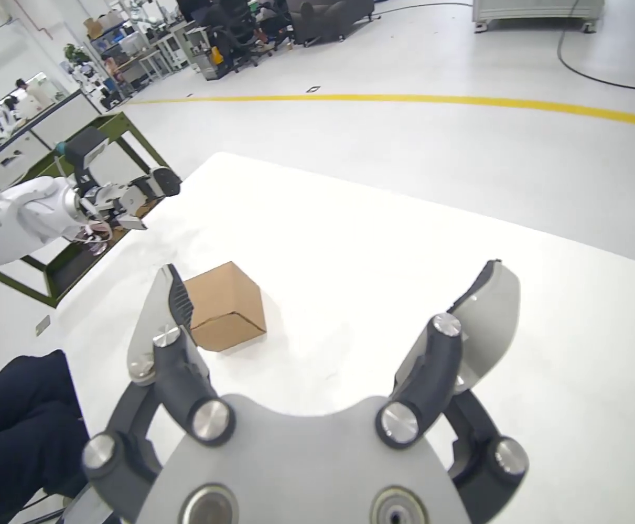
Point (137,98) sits 400 cm from the camera.
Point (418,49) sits 214 cm from the camera.
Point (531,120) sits 125 cm from the camera.
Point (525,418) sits 22 cm from the camera.
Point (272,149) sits 184 cm from the camera.
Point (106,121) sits 79 cm from the camera.
